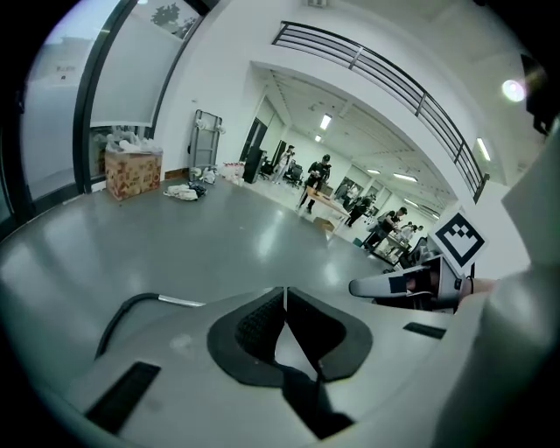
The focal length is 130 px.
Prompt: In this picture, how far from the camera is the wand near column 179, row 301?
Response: Roughly 59 cm.

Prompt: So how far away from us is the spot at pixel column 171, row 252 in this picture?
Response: Roughly 82 cm.

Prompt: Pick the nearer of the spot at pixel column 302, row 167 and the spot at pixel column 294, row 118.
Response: The spot at pixel column 294, row 118.

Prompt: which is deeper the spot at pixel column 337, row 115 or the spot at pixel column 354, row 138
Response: The spot at pixel column 354, row 138.

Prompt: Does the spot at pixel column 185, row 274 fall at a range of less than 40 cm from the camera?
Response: No.

